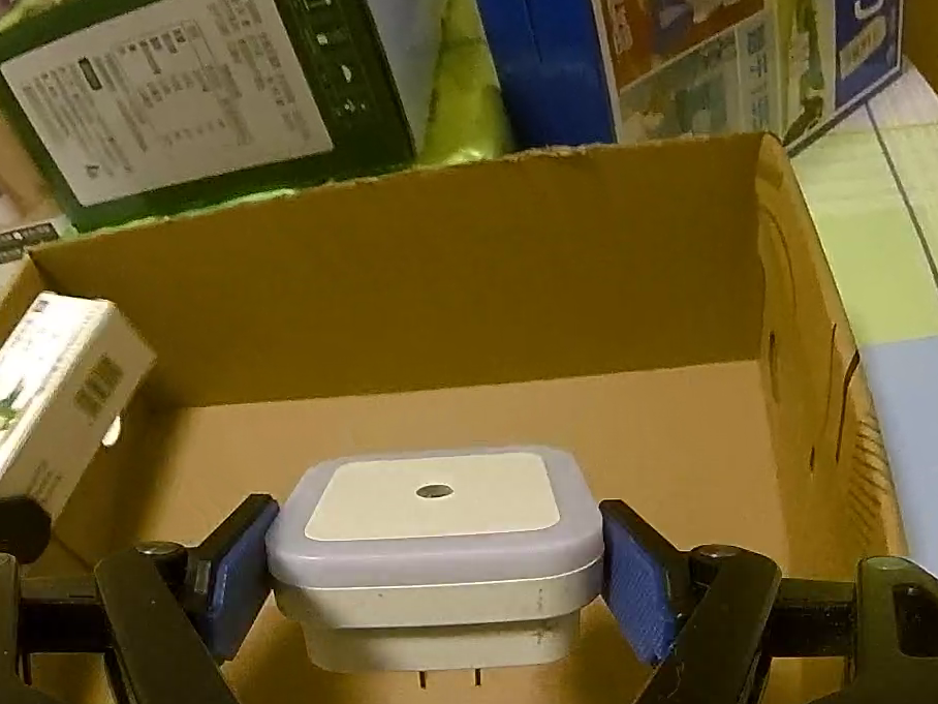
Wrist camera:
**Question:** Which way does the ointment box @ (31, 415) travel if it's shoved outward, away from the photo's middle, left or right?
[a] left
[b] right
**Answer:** [a] left

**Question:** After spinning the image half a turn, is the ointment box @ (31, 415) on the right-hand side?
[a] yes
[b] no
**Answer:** [a] yes

